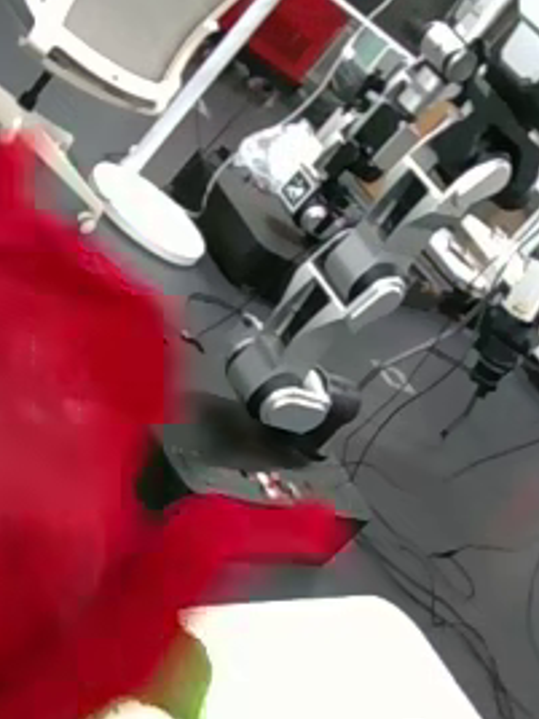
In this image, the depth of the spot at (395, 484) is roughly 3.35 meters.
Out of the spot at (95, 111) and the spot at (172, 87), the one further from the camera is the spot at (95, 111).
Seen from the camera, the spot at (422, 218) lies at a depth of 2.27 meters.
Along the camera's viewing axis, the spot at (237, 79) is 5.98 meters out.
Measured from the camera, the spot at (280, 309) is 2.44 meters away.
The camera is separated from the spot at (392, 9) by 2.98 meters.
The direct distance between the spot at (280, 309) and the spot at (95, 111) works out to 1.99 meters.
